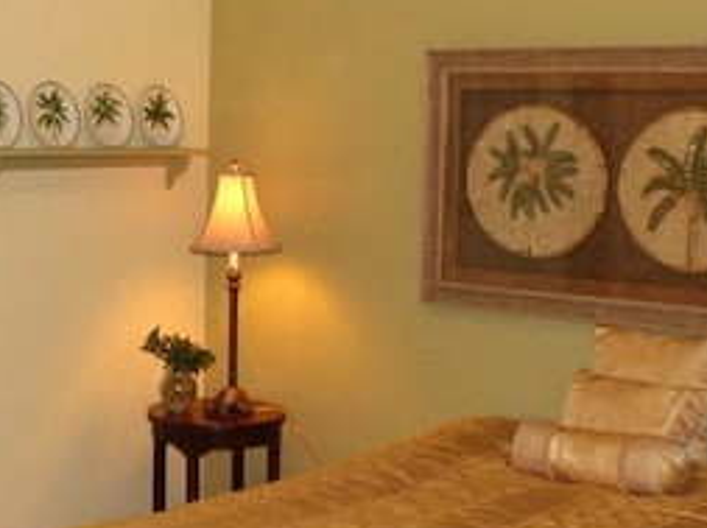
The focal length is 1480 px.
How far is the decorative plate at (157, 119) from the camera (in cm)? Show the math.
Edge pixels: (158, 83), (158, 146)
True span ≈ 20.1 cm
Apparent span = 146 - 83 = 63 px
Depth = focal length · true span / apparent span = 1480 · 20.1 / 63 = 472.2 cm
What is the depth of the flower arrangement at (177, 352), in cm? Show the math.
Edge pixels: (145, 335), (211, 367)
True span ≈ 22.3 cm
Apparent span = √((211 - 145)² + (367 - 335)²) = 73 px
Depth = focal length · true span / apparent span = 1480 · 22.3 / 73 = 452.1 cm
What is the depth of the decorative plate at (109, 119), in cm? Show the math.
Edge pixels: (109, 83), (109, 147)
True span ≈ 19.9 cm
Apparent span = 147 - 83 = 64 px
Depth = focal length · true span / apparent span = 1480 · 19.9 / 64 = 460.2 cm
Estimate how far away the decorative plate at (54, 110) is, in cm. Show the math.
Edge pixels: (54, 81), (54, 147)
True span ≈ 19.9 cm
Apparent span = 147 - 81 = 66 px
Depth = focal length · true span / apparent span = 1480 · 19.9 / 66 = 446.2 cm
